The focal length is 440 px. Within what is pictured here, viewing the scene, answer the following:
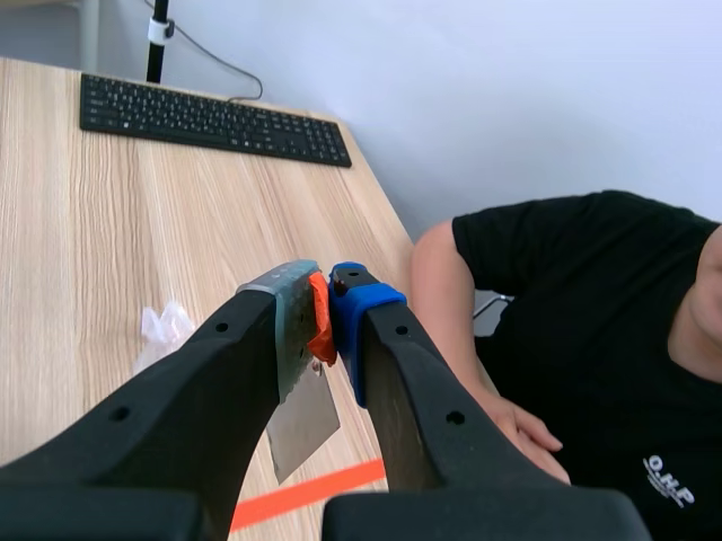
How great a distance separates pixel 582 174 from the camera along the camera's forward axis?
0.784 m

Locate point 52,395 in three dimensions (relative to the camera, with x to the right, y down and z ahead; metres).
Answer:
(-0.270, 0.109, 0.373)

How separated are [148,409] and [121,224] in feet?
1.710

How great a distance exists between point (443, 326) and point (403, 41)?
0.506m

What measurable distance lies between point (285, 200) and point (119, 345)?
0.322 meters

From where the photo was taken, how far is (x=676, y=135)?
69.7 cm

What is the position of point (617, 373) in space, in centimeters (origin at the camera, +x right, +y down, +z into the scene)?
(28.4, 12.0, 49.8)

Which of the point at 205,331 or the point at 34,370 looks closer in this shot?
the point at 205,331

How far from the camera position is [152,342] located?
37.5 centimetres

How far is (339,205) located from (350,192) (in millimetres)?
48

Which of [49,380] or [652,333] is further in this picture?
[652,333]

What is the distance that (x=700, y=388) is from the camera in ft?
1.468

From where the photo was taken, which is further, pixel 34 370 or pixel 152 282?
pixel 152 282

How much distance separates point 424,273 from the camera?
0.623 m

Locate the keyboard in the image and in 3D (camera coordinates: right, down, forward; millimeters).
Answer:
(216, 118), at (-240, -236, 693)

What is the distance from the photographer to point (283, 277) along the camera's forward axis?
0.365 ft

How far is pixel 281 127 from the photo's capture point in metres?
0.754

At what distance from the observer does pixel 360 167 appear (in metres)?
0.807
